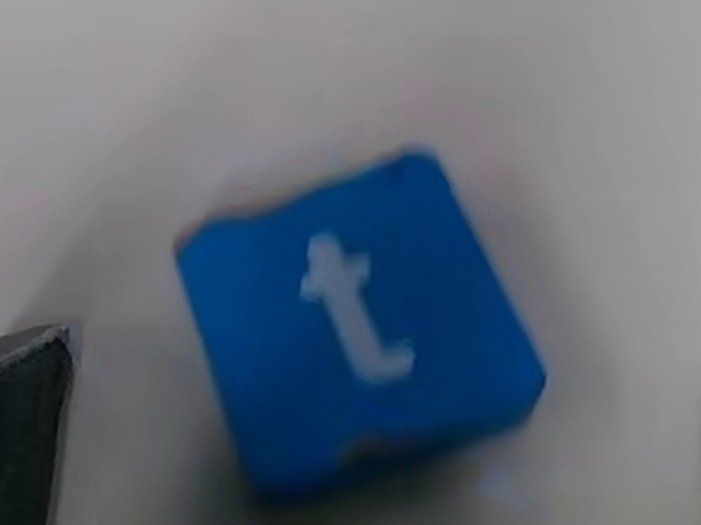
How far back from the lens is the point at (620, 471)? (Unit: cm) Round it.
10
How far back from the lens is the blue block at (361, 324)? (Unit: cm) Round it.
9
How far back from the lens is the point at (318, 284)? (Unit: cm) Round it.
10
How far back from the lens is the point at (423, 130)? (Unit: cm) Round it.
12
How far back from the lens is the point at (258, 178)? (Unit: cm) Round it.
12
